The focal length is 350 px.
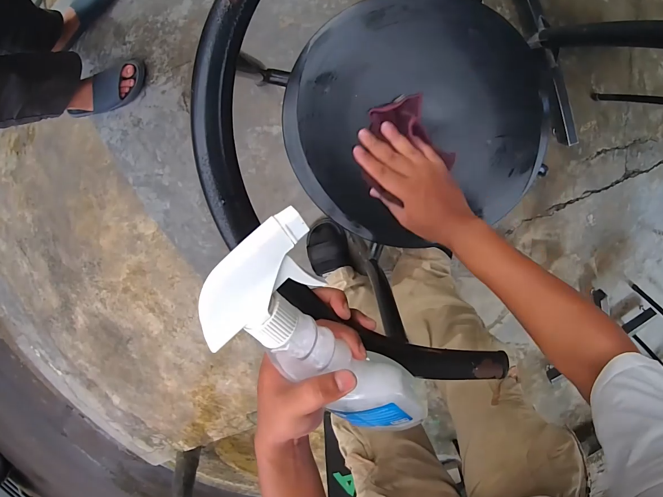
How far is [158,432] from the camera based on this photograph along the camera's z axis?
1562mm

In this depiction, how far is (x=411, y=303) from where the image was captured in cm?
83.6

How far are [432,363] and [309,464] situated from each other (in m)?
0.161

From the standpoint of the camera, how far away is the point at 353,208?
65.9cm

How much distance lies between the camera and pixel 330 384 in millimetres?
223

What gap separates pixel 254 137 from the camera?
2.778ft

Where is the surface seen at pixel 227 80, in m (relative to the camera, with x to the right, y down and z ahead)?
(-0.079, -0.119, 0.218)

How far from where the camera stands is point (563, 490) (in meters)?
0.314

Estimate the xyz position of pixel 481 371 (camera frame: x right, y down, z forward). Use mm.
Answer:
(151, 126, 315)

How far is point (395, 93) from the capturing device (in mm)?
602

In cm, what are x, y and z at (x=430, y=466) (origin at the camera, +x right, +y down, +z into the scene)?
(15.4, 37.3, 49.1)

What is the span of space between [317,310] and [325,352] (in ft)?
0.216

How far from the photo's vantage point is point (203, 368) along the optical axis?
4.539 ft

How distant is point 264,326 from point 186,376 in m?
1.450

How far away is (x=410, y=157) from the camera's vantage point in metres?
0.423

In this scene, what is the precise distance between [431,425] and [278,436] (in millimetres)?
1304
